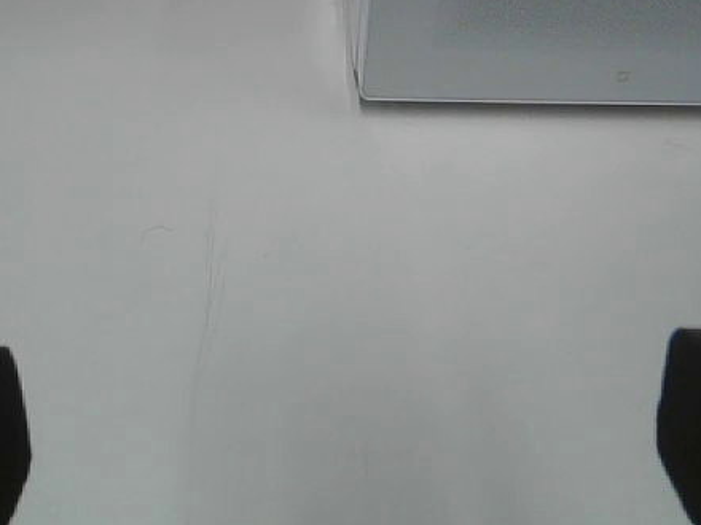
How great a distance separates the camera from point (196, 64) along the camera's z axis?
0.555m

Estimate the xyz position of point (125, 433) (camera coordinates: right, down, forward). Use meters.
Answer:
(-0.106, 0.080, 0.379)

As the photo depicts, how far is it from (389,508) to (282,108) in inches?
10.96

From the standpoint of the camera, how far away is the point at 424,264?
453 mm

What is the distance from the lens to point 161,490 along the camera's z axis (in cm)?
36.3

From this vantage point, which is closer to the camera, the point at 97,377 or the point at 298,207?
the point at 97,377

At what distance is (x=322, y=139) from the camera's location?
0.514 meters

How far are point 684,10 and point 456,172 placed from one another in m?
0.166

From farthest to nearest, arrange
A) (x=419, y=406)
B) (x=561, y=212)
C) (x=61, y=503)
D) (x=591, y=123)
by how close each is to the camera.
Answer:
(x=591, y=123)
(x=561, y=212)
(x=419, y=406)
(x=61, y=503)

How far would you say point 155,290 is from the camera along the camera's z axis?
432 mm

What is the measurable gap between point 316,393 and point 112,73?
28.6 cm

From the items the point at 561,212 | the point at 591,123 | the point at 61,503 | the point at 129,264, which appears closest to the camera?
the point at 61,503

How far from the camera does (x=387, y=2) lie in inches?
17.82

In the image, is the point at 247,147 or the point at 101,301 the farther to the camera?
the point at 247,147

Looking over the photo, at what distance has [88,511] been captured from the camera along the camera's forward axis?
356 mm

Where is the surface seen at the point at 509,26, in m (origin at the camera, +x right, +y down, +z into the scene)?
(0.096, -0.143, 0.468)

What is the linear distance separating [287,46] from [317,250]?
19.5 centimetres

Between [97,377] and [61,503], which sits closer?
[61,503]

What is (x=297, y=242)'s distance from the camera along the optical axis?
458 mm

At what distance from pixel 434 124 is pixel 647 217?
5.81 inches

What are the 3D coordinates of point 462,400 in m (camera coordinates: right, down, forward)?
(0.056, 0.069, 0.400)

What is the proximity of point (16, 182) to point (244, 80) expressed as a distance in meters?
0.165

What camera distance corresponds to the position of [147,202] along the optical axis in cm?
47.1
